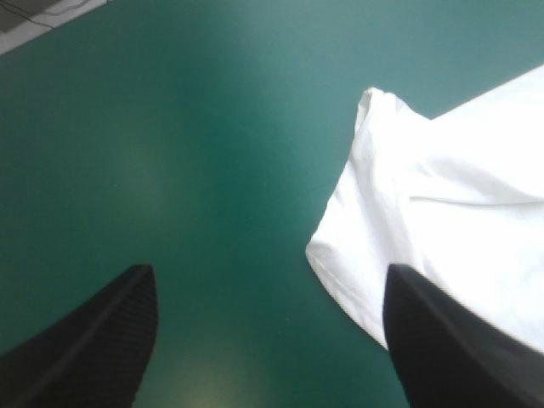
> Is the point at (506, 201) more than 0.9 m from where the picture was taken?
No.
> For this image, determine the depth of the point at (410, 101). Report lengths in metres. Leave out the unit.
0.412
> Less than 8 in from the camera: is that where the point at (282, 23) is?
No.
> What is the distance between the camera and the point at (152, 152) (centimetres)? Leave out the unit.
46.9
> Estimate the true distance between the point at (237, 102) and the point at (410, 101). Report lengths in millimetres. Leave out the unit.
178
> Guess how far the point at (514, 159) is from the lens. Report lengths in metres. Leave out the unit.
0.373
